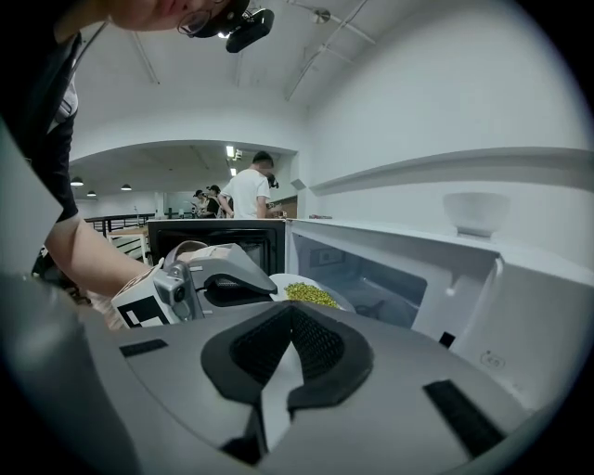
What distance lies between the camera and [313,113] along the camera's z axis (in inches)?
80.54

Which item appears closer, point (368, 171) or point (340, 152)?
point (368, 171)

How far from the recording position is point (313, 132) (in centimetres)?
210.4

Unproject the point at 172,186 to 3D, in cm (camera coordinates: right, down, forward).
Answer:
(-425.3, -160.2, 375.9)

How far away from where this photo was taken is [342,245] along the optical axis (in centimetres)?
17.2

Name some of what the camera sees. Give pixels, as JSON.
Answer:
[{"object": "food", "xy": [312, 295]}]

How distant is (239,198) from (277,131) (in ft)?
5.40

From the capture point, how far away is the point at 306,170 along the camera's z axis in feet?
7.66

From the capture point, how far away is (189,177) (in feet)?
13.04

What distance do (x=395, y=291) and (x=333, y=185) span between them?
1.84m

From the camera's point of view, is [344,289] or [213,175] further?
[213,175]

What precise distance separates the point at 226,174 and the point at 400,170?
5.05 m

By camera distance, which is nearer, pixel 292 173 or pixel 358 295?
pixel 358 295

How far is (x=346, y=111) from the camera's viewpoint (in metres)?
1.36

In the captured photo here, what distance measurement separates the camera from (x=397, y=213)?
3.649 feet

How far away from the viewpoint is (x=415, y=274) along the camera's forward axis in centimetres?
8.9

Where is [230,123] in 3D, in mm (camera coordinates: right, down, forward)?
(-1056, -1774, 1803)

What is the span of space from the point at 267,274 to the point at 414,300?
15.76 inches
